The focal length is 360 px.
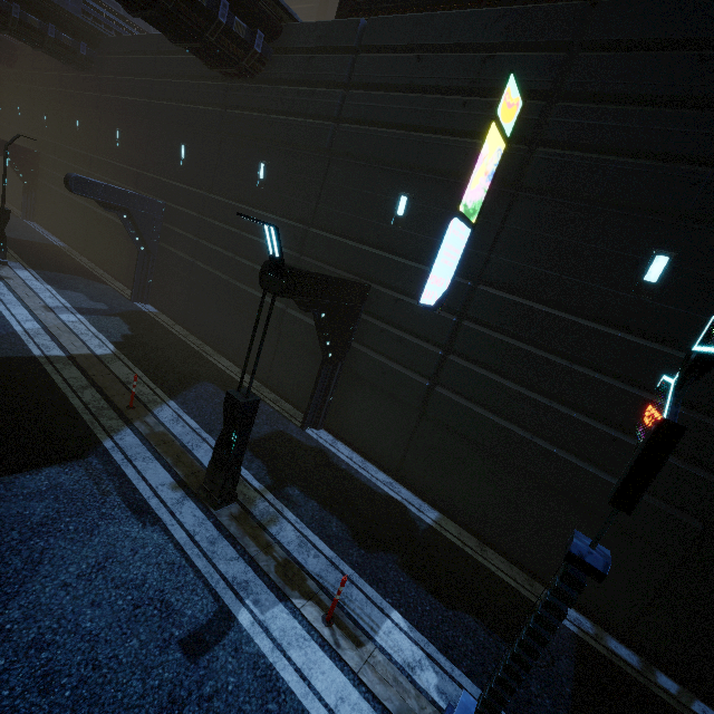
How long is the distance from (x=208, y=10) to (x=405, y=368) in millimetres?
11992

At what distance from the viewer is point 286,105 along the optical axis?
12.1 m

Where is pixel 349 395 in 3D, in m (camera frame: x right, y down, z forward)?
(-0.23, 1.23, 11.38)

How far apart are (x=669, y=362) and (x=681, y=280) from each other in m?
1.58

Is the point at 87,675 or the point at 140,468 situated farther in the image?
the point at 140,468

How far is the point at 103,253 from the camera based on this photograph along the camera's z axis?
20.9 metres

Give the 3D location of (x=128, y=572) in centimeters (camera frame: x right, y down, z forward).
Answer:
(-355, 336, 556)

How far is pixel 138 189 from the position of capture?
18.3 m

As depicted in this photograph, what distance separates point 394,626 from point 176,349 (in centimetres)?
1192

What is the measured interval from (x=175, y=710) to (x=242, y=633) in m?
1.14

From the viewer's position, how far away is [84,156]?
69.9 ft

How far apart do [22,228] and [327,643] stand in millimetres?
31364

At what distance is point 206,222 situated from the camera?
14.8 m

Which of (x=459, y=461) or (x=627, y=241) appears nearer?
(x=627, y=241)

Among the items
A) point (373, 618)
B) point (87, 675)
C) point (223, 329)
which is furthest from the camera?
point (223, 329)

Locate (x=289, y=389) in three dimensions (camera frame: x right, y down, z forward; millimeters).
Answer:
(-2433, 1186, 12867)

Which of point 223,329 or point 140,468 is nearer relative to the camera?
point 140,468

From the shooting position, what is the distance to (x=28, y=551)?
17.6 feet

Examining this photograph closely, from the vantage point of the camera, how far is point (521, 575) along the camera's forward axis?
843 cm

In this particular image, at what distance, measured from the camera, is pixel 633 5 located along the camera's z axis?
6914mm

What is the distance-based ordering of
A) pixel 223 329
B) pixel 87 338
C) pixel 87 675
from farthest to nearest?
pixel 223 329
pixel 87 338
pixel 87 675

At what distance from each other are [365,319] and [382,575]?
6.52 metres

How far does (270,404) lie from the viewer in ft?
40.1
